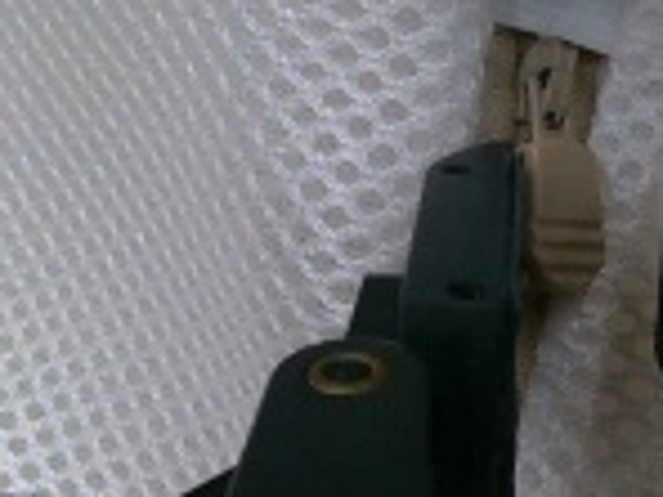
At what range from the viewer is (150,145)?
14.3cm

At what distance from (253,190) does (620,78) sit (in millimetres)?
48

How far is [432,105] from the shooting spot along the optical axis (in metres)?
0.12

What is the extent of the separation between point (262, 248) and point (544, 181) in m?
0.04

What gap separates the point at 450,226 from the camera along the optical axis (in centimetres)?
8.6

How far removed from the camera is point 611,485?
0.11 meters

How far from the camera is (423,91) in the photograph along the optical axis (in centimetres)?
12.0

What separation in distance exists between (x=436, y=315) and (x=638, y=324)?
0.04 metres

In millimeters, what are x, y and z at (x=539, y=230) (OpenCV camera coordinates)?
(22, -2, 102)

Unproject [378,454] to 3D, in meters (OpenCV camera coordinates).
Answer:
(0.003, 0.013, 0.062)

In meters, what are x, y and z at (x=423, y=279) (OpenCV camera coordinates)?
(0.008, 0.003, 0.078)

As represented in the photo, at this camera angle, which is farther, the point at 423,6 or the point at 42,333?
the point at 42,333

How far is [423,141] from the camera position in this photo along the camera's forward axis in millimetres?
115

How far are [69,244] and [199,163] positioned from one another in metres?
0.03

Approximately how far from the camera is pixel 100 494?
0.440ft

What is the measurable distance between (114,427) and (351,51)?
59 millimetres

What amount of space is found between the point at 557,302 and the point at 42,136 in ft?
0.27

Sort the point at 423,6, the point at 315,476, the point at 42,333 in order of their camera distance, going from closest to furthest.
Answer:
the point at 315,476, the point at 423,6, the point at 42,333

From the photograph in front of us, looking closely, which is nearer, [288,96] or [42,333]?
[288,96]

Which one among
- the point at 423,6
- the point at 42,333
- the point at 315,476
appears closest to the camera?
the point at 315,476

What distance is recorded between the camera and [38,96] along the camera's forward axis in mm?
153

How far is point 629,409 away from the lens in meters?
0.11

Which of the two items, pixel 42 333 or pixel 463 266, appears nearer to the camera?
pixel 463 266
